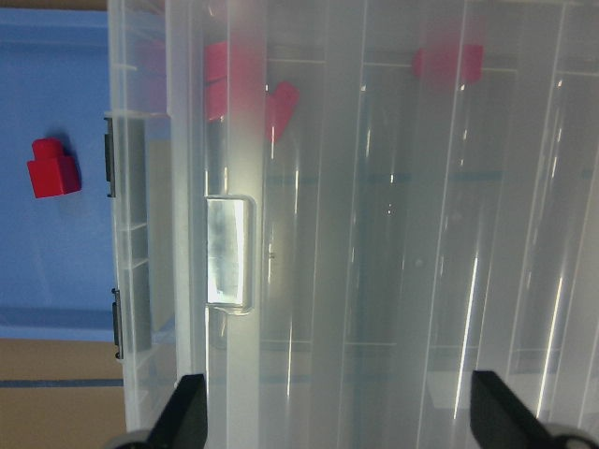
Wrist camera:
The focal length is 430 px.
**Estimate the camera's range to the spot at (42, 112). Report lengths in cm.**
43.8 centimetres.

**what is distance of the spot at (512, 432) to the camera
Report lengths in cm.**
11.5 centimetres.

**depth check: the spot at (77, 213) vs the spot at (145, 351), which is farther**
The spot at (77, 213).

**What is the depth value of the spot at (75, 330), in cm?**
46.3 centimetres.

